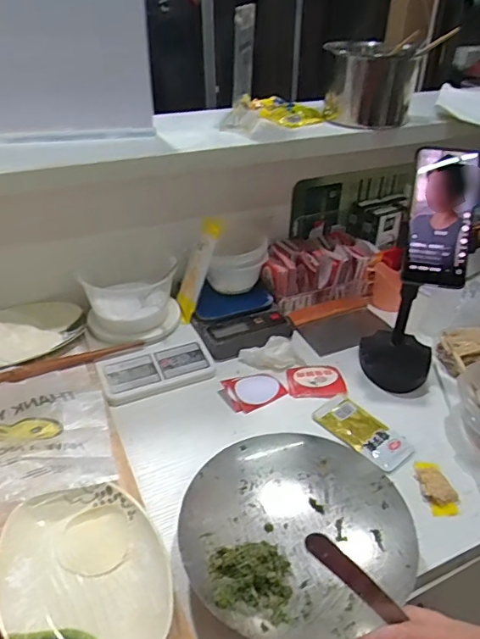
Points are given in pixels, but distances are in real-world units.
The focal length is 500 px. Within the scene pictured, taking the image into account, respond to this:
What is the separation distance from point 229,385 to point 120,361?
0.163 m

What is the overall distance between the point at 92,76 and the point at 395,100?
1.453 ft

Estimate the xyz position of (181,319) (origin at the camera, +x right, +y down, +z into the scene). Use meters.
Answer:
(-0.093, 0.001, 0.795)

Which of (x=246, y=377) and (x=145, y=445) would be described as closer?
(x=145, y=445)

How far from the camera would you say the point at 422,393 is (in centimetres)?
71.0

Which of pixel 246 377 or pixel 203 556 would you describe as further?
pixel 246 377

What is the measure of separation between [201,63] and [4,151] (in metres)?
1.664

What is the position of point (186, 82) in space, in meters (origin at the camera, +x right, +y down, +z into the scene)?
(-0.240, -1.058, 2.251)

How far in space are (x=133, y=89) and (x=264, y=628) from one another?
0.660m

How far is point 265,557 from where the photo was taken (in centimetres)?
47.9

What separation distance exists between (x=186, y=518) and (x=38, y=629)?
0.150 metres

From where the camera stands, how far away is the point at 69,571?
0.455 meters

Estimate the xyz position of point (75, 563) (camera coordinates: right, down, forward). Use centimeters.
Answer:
(-15.0, 22.4, 46.1)

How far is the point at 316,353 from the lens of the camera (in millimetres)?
785

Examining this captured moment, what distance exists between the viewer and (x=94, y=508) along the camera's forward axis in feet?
1.653

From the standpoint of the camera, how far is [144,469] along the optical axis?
0.603 m

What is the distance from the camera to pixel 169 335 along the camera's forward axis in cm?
76.6

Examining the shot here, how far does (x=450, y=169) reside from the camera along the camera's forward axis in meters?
0.570

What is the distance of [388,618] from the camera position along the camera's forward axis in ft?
1.232

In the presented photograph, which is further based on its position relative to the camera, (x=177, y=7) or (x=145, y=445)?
(x=177, y=7)

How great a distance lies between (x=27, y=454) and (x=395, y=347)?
1.698ft

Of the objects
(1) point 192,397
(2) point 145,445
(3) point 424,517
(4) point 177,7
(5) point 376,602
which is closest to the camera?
(5) point 376,602

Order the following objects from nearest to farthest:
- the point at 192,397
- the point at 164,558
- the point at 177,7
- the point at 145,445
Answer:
the point at 164,558 → the point at 145,445 → the point at 192,397 → the point at 177,7
